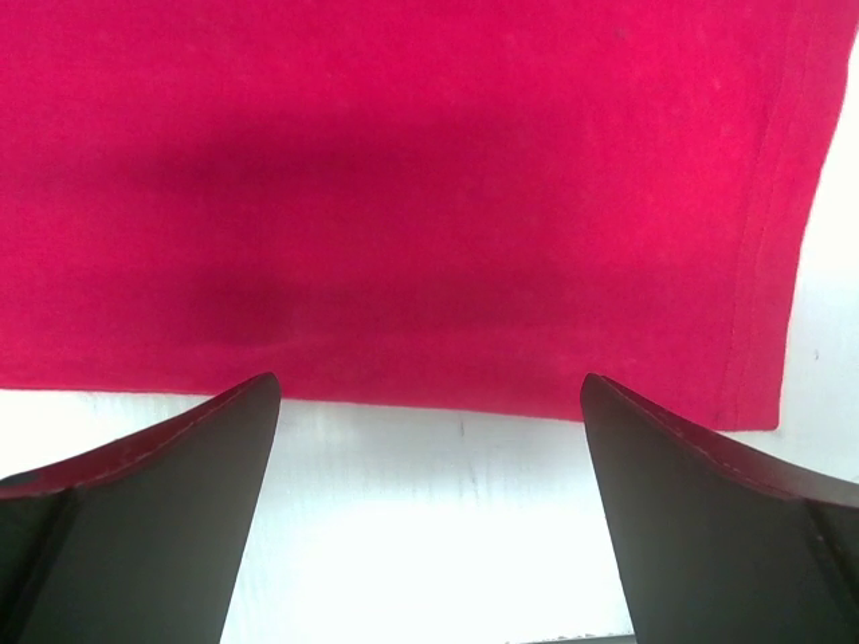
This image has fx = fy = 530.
Question: What is the remaining forward travel for the fingers to reach the hem at (x=404, y=389)? Give it in cm.
Answer: 1.4 centimeters

Question: What's the left-right separation from the fingertips to the hem at (x=404, y=389)? Give it in cm.
Answer: left by 0.7 centimeters

